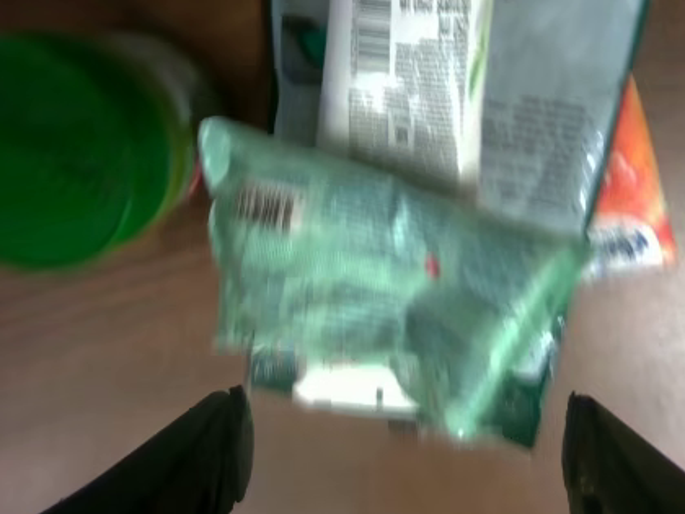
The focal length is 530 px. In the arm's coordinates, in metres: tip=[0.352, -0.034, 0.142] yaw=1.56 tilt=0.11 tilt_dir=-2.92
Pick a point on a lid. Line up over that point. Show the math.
Lid: at (15, 149)
Spot straight below the gripper: (400, 264)
Gap right in the picture ≈ -0.104 m
Gap up in the picture ≈ 0.039 m
Picture right, in the arm's axes = (cos(yaw), sin(yaw)) = (cos(1.56), sin(1.56)) = (0.011, 1.000)
Picture up, in the arm's axes = (-sin(yaw), cos(yaw)) = (-1.000, 0.011)
Move = gap right · picture right + gap up · picture up = -0.104 · (0.011, 1.000) + 0.039 · (-1.000, 0.011) = (-0.040, -0.104) m
Target = tip + move = (0.352, -0.034) + (-0.040, -0.104) = (0.312, -0.138) m
Distance to move = √((-0.040)² + (-0.104)²) = 0.111 m
Lined up before moving (within 0.02 m)? 0.111 ≥ 0.02, so no
